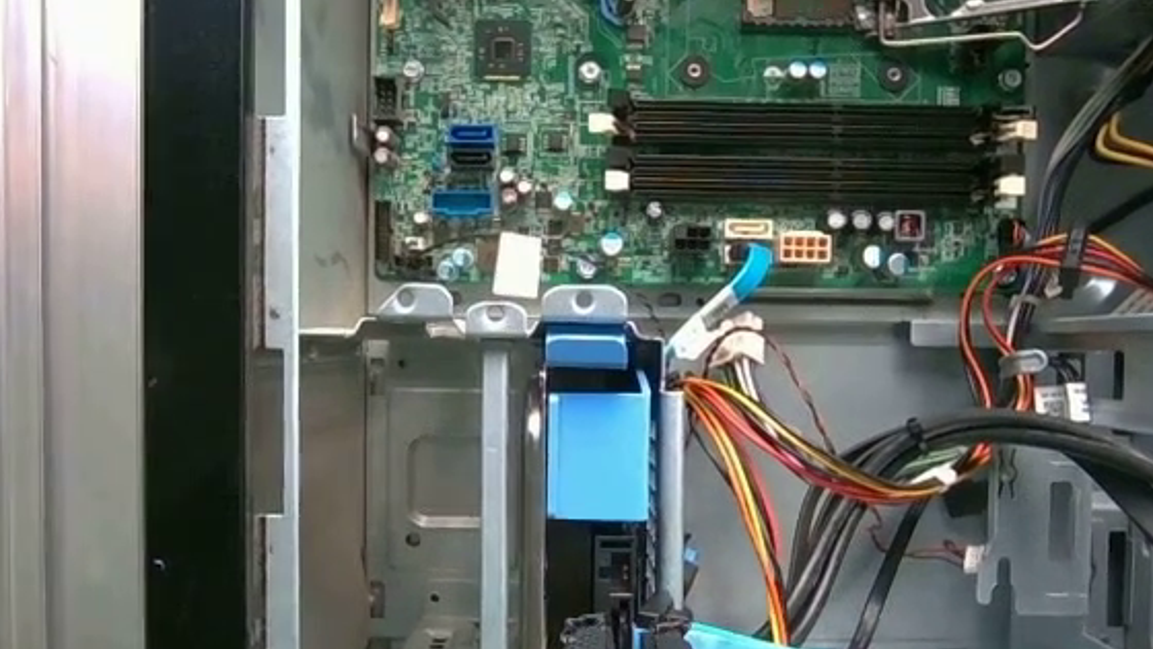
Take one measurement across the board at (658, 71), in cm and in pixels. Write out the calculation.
Actual span ≈ 24.3 cm
Edges: (375, 68), (1019, 77)
Span in the image = sqrt((1019 - 375)^2 + (77 - 68)^2) = 644 px
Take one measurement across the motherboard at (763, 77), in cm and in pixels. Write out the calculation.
Actual span ≈ 24.4 cm
Edges: (373, 77), (1024, 77)
Span in the image = 1024 - 373 = 651 px
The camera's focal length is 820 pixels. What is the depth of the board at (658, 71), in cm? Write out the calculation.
Distance = focal length * actual span / span in the image = 820 * 24.3 / 644 = 30.9 cm
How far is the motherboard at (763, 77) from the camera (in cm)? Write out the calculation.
Distance = focal length * actual span / span in the image = 820 * 24.4 / 651 = 30.7 cm
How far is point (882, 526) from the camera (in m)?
0.322
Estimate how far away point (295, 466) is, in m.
0.160
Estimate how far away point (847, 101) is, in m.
0.306
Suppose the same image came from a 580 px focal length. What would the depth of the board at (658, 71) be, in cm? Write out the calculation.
Distance = focal length * actual span / span in the image = 580 * 24.3 / 644 = 21.9 cm
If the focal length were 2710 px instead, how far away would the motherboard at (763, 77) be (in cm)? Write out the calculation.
Distance = focal length * actual span / span in the image = 2710 * 24.4 / 651 = 101.6 cm
